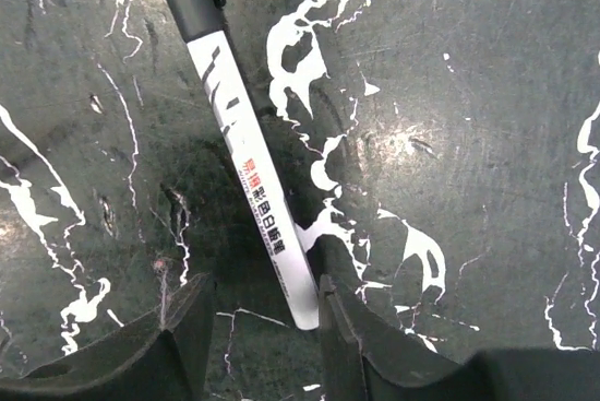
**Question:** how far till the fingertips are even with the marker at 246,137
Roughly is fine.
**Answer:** 2 cm.

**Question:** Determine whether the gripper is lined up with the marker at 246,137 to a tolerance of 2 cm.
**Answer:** No.

